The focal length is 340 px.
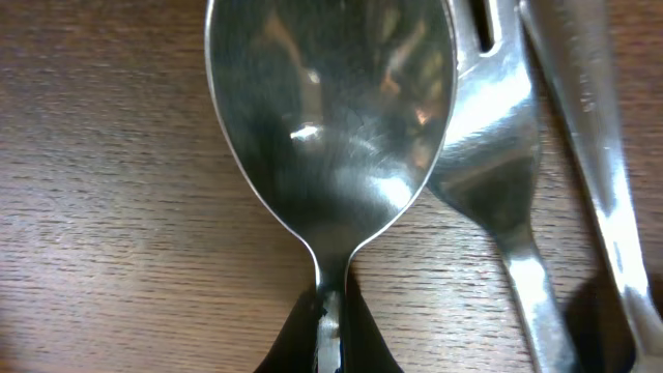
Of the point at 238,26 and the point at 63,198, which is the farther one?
the point at 63,198

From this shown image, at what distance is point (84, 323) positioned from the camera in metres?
0.112

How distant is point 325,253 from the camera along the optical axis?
86 millimetres

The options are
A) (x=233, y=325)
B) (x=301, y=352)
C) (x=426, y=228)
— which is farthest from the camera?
(x=233, y=325)

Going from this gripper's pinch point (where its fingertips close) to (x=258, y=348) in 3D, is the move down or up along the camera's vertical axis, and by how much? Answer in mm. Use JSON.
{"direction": "down", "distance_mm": 18}

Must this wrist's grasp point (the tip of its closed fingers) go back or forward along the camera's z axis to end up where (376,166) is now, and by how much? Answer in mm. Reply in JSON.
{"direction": "back", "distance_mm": 20}

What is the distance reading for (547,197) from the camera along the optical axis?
0.076 metres

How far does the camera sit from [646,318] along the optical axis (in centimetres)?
8.5

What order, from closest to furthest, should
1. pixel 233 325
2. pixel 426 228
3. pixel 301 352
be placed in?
pixel 301 352 < pixel 426 228 < pixel 233 325

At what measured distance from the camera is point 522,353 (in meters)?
0.097

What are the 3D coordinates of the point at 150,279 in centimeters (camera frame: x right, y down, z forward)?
(-5.3, 2.8, 9.9)

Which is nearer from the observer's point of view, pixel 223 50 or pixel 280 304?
pixel 223 50

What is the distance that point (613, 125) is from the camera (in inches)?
2.66

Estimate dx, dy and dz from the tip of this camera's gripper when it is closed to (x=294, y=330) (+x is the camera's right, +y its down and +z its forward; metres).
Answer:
(-0.007, -0.005, -0.025)

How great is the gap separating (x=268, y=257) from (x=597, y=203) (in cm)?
8.0

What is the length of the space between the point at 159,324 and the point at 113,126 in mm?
66

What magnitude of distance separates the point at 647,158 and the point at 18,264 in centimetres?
16.8

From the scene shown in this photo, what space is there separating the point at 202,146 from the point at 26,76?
1.65 inches

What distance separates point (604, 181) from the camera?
0.238 feet

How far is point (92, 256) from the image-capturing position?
9.8cm

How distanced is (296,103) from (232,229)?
0.039 metres

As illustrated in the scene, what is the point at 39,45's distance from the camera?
0.236 feet

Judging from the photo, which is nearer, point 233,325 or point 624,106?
point 624,106

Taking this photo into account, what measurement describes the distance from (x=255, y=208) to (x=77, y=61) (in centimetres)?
5.1

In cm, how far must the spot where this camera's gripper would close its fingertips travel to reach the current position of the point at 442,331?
3.4

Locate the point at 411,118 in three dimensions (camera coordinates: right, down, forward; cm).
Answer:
(1.7, -1.4, 7.0)

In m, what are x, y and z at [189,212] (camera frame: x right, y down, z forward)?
(-0.036, 0.007, 0.088)
